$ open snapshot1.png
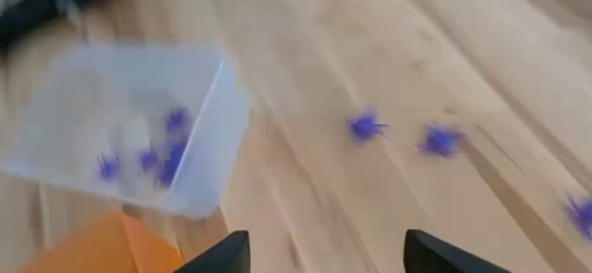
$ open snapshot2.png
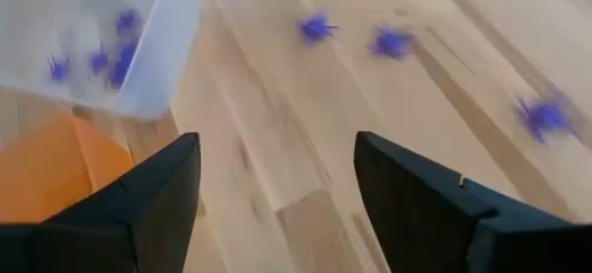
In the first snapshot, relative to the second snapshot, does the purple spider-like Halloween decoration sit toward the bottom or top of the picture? bottom
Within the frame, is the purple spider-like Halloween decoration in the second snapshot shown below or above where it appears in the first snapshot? above
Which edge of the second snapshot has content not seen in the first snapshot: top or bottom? bottom
